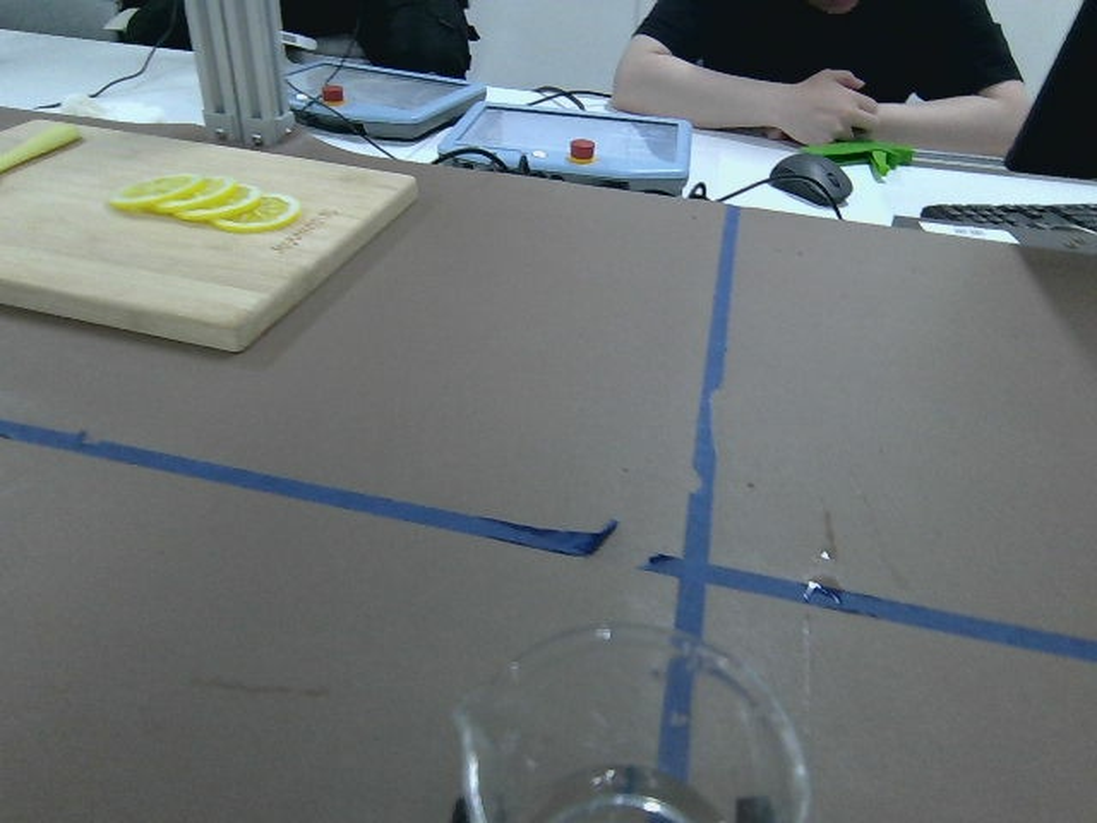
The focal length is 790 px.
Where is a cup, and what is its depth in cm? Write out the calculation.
Position in the image: (614, 724)
Opposite edges: (458, 723), (789, 723)
Size in pixels = 789 − 458 = 331 px
Real size ≈ 10.3 cm
Depth = focal length × real size ÷ size in pixels = 790 × 10.3 ÷ 331 = 24.6 cm
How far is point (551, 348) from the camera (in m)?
0.430
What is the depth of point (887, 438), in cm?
38.2
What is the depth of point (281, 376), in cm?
39.1
